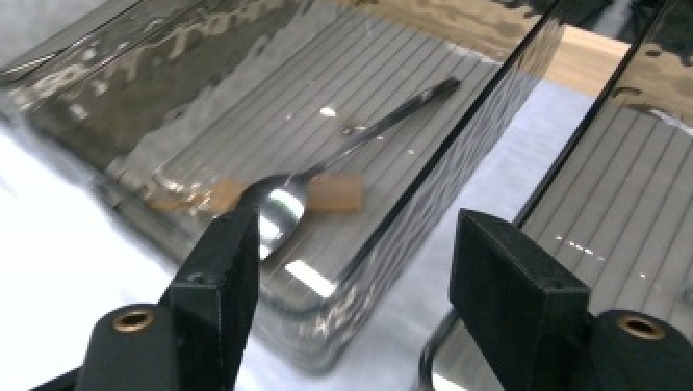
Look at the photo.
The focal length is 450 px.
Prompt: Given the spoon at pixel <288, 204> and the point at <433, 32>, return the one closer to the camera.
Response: spoon at pixel <288, 204>

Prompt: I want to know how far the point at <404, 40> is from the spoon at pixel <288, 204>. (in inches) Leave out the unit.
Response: 6.4

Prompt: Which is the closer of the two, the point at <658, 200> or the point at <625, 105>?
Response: point at <658, 200>

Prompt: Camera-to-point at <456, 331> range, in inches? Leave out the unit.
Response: 5.0

